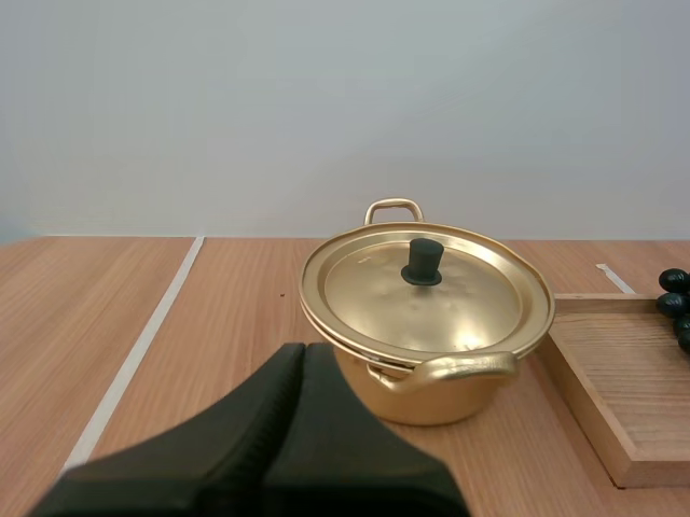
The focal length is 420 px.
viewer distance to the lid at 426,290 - 27 cm
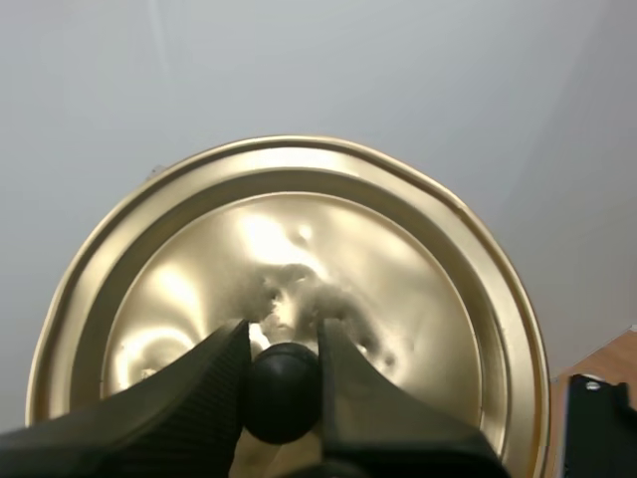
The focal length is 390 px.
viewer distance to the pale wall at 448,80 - 45 cm
